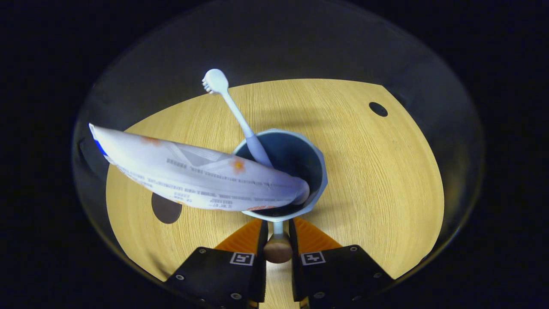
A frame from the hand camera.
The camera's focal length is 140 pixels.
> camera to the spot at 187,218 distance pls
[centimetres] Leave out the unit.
17.2
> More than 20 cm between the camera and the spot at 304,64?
Yep
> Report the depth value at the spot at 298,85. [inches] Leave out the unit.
12.1
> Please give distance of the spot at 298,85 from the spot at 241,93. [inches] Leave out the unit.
5.9
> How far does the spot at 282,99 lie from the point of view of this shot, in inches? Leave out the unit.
11.1
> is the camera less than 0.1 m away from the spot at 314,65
Nope
